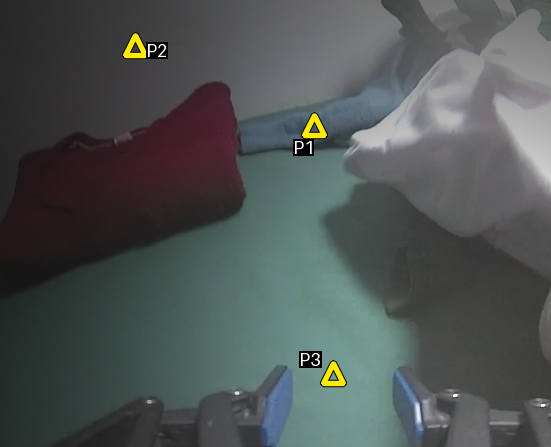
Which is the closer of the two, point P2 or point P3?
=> point P3
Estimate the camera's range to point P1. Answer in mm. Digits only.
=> 436
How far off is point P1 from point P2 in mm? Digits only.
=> 252
